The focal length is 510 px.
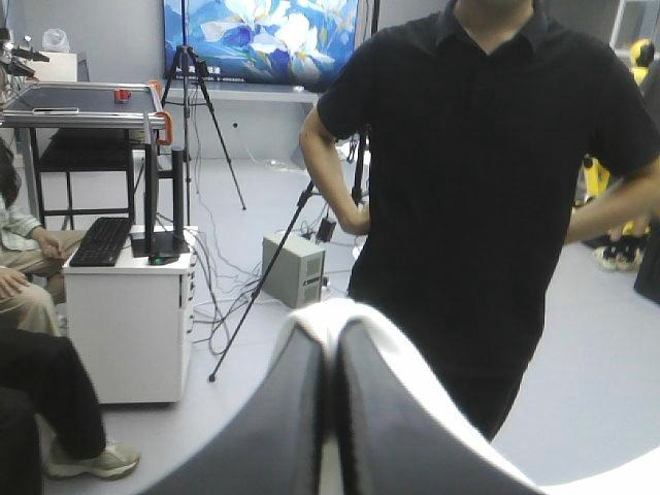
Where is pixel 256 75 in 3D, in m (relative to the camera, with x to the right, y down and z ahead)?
(-0.636, -1.341, 4.677)

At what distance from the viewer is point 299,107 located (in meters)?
4.988

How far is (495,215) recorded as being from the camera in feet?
3.068

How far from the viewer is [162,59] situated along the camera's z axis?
178.53 inches

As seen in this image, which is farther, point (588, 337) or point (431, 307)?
point (588, 337)

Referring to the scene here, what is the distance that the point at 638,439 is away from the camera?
2008 millimetres

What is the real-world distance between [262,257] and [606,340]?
1898mm

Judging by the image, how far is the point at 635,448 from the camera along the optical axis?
1964 mm

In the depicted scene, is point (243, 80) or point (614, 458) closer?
point (614, 458)

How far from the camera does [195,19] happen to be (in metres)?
4.418

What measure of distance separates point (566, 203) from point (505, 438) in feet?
4.391

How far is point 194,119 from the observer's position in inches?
186.57

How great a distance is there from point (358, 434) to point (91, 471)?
6.412ft

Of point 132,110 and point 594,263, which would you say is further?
point 594,263

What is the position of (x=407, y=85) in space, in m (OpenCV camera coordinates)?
(0.151, -0.253, 0.941)

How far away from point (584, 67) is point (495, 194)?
0.848ft

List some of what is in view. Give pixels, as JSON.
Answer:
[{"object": "T-shirt", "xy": [408, 357]}]

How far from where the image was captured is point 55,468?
164.4 cm
